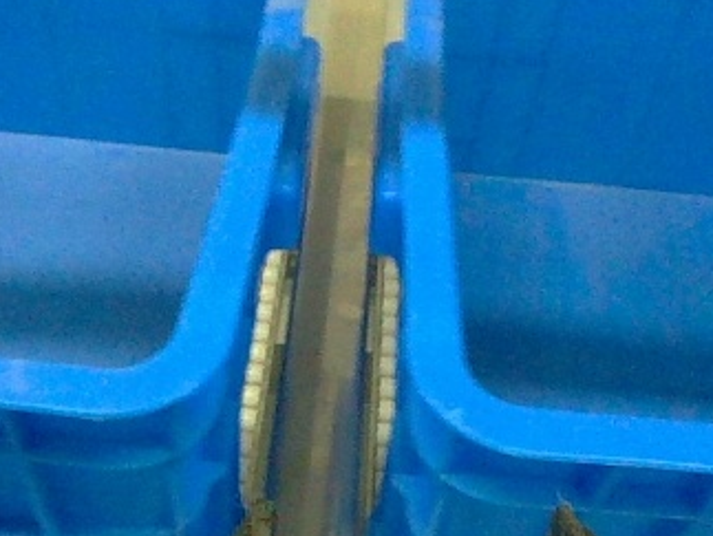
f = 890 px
Report the depth value at the point at <173, 455>.
Options: 132 millimetres | 227 millimetres
227 millimetres
Of the point at <652, 84> and the point at <274, 47>, which lies nearer to the camera?
Options: the point at <652, 84> | the point at <274, 47>
the point at <274, 47>
Need the closer of the point at <323, 365> and the point at <137, 499> to the camera.
Options: the point at <137, 499> | the point at <323, 365>
the point at <137, 499>
Please estimate how far the point at <173, 455> lies from the point at <274, 47>.
Options: 88 millimetres | 46 millimetres | 171 millimetres
171 millimetres
How far is the point at <115, 484> from where the picture was taken?
Options: 54 millimetres | 238 millimetres | 114 millimetres
238 millimetres
What's the range from the camera to the point at <151, 435>?
Options: 658 millimetres | 456 millimetres | 316 millimetres | 219 millimetres
219 millimetres
